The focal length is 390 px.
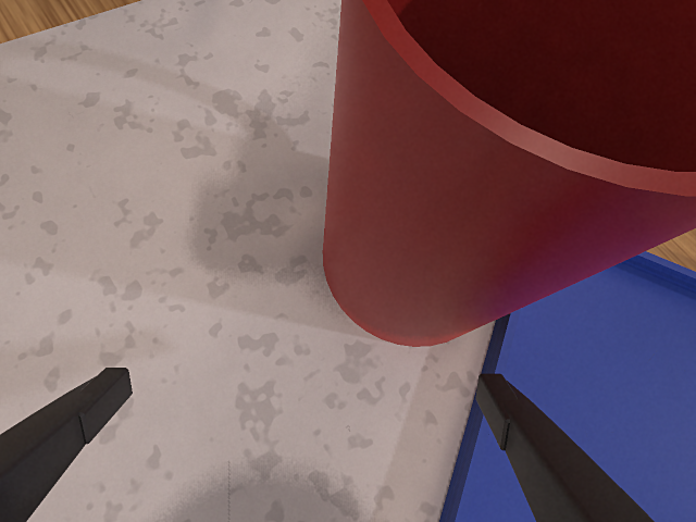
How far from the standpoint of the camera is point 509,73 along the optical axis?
0.111m

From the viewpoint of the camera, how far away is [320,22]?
0.669 ft

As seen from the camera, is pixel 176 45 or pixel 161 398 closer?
pixel 161 398

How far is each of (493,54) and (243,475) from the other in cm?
15.1

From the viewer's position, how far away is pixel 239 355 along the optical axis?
0.464ft

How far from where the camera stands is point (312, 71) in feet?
0.629

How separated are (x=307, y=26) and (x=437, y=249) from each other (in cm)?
18.4

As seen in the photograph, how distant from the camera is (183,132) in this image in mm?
173

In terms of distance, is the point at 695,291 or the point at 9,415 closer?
the point at 9,415

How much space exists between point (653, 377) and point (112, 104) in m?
0.254

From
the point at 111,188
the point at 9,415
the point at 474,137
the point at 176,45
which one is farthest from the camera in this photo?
the point at 176,45

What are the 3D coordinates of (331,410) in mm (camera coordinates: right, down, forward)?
(-6, 53, 138)

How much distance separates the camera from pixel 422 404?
14.1 cm

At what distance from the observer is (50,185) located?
15.8cm

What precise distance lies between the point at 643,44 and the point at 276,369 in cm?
13.8

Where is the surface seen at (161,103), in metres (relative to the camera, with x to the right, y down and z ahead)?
(-0.086, -0.072, 0.177)

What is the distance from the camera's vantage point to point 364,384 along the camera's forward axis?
0.142 meters

